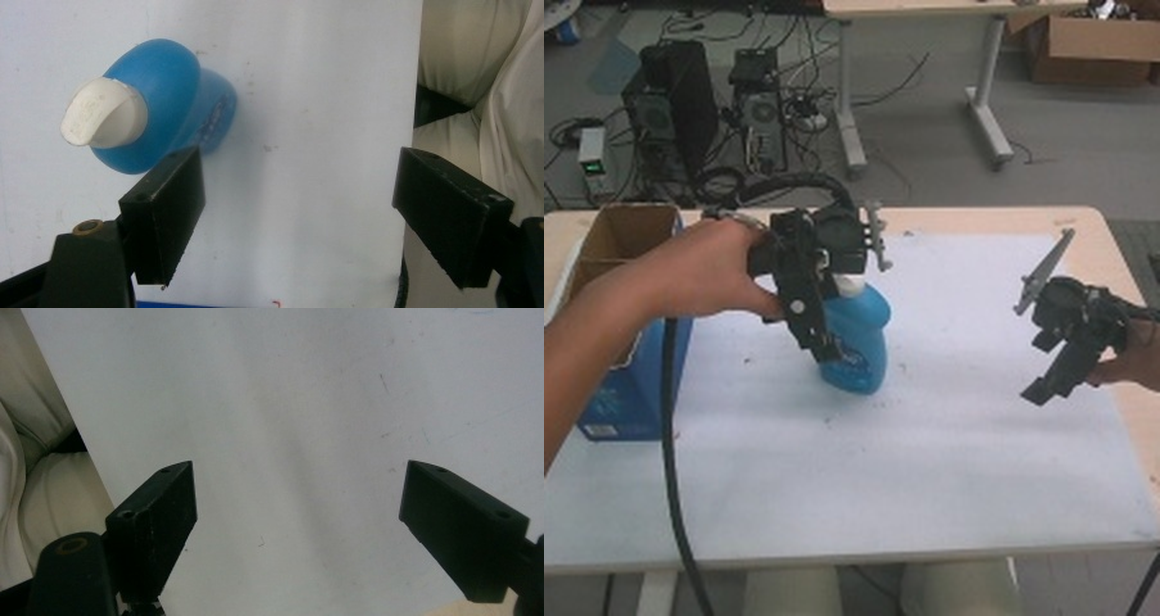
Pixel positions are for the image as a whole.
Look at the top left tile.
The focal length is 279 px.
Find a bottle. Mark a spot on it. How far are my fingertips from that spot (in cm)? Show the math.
Where the fingertips would meet: pixel (297, 170), depth ~ 11.2 cm
Bottle: pixel (167, 102), depth ~ 14.8 cm
Ahead = object depth - fingertip depth = 14.8 - 11.2 = 3.6 cm
Right of the fingertips ~ -6.6 cm
Down from the fingertips ~ -3.4 cm
Straight-line distance = sqrt(ahead**2 + right**2 + down**2) = sqrt(3.6**2 + (-6.6)**2 + (-3.4)**2) = 8.3 cm
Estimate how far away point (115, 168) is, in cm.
15.4
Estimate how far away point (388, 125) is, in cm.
31.0
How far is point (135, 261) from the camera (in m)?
0.073
